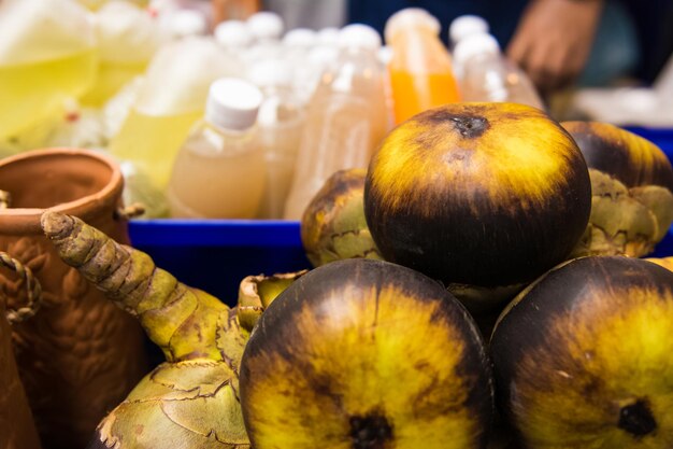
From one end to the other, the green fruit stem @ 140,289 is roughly 0.12 metres.
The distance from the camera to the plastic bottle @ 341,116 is 0.71 metres.
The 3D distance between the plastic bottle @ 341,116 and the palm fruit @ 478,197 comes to 0.30 metres.
